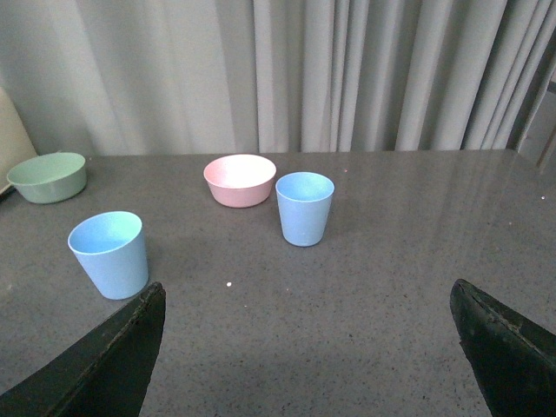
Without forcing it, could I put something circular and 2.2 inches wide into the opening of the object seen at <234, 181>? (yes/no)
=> yes
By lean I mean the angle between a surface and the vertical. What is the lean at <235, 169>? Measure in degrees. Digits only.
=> 37
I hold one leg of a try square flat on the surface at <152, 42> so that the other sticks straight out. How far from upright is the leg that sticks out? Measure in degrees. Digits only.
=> 86
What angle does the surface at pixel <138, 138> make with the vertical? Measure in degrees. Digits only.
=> 2
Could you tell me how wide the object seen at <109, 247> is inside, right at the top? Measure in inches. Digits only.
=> 2.7
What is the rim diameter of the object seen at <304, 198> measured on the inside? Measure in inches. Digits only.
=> 2.9
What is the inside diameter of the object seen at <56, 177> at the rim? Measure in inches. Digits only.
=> 4.4
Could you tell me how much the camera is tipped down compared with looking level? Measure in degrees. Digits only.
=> 33
